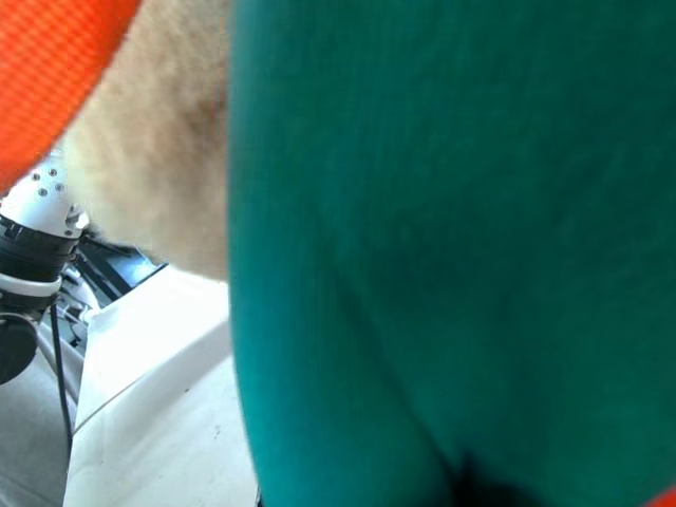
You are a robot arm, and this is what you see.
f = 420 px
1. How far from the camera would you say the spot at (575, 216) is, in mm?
From the lens, the spot at (575, 216) is about 47 mm away.
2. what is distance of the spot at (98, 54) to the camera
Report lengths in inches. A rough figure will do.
From the viewpoint of this photo, the spot at (98, 54) is 3 in away.
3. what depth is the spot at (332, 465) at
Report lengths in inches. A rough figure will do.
Along the camera's viewing axis, the spot at (332, 465) is 2 in out.
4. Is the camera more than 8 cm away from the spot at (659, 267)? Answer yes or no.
no
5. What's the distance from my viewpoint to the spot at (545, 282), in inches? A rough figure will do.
The z-distance from the camera to the spot at (545, 282) is 2 in.
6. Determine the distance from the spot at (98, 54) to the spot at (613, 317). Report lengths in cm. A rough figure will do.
Measured point to point, the spot at (98, 54) and the spot at (613, 317) are 9 cm apart.
